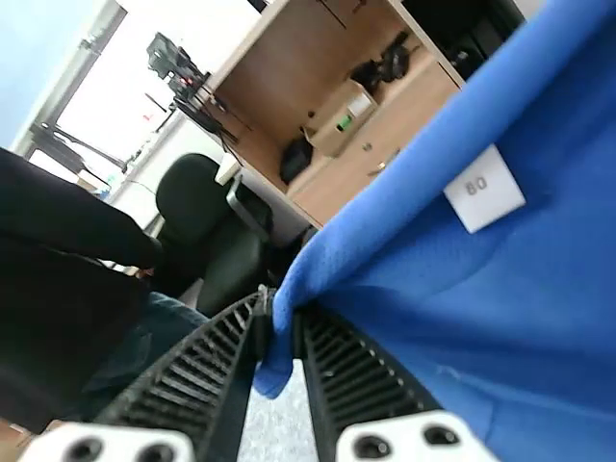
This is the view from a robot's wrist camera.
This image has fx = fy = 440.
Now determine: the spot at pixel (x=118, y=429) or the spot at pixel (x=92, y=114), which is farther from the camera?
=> spot at pixel (x=92, y=114)
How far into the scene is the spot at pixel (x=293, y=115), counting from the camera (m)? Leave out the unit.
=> 1.5
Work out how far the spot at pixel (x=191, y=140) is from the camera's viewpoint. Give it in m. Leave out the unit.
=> 2.2
